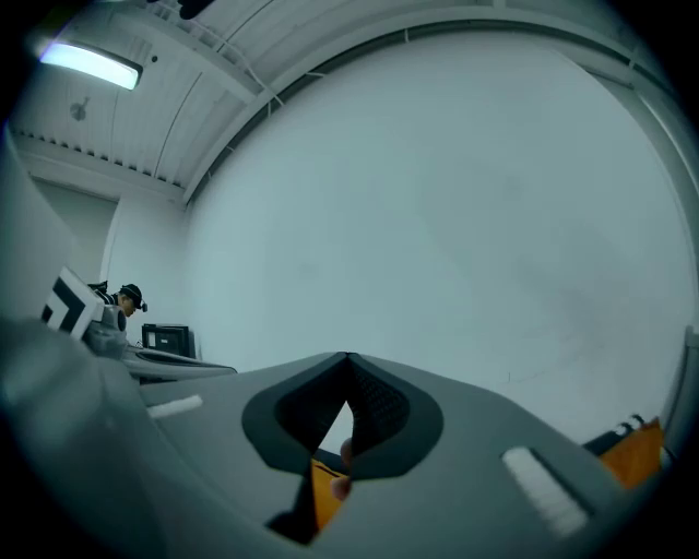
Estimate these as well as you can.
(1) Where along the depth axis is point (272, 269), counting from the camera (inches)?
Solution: approx. 24.6 in
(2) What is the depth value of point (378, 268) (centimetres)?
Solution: approx. 42.4 cm
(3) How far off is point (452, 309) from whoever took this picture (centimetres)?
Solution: approx. 33.0 cm
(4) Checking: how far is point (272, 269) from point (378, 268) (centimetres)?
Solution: approx. 43.0 cm
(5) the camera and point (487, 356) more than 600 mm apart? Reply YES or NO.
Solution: NO
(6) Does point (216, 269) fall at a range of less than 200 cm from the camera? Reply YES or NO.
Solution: YES
